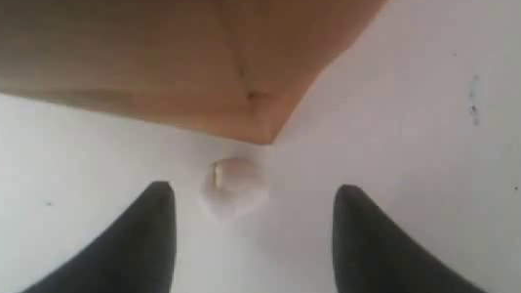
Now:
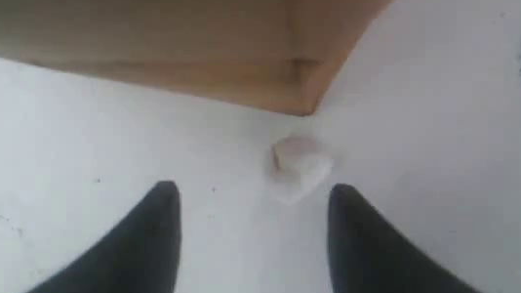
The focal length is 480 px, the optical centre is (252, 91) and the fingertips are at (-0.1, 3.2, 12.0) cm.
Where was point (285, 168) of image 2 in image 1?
[221, 188]
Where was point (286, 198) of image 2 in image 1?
[218, 219]
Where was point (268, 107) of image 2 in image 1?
[222, 135]
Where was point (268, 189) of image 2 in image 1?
[204, 210]
